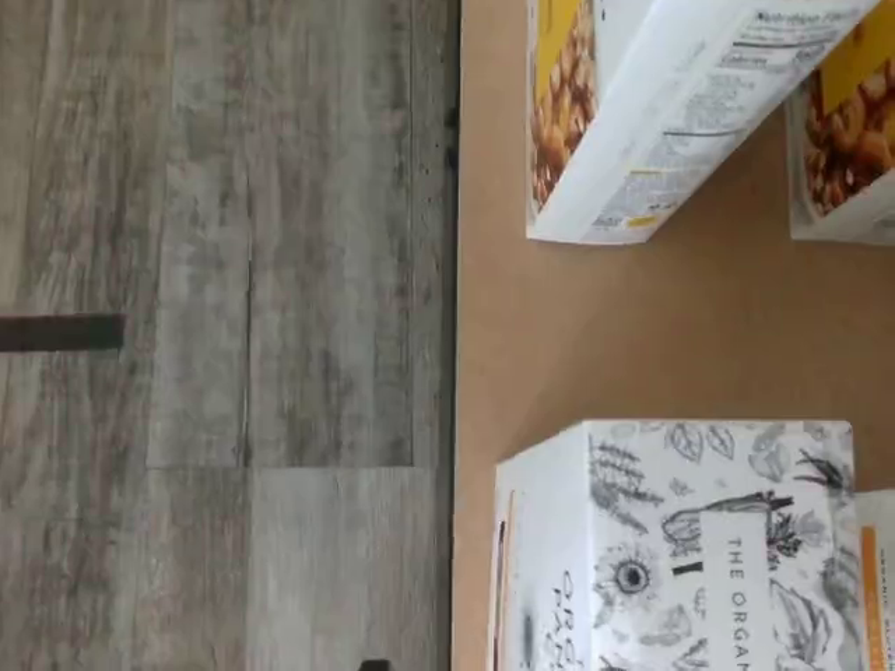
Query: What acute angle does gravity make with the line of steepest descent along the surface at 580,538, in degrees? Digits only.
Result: 5
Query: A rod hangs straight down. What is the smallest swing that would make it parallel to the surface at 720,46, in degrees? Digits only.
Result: 0
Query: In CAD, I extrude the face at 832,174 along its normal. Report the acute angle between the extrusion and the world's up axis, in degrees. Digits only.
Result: 90
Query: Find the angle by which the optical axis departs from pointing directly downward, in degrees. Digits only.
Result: 13
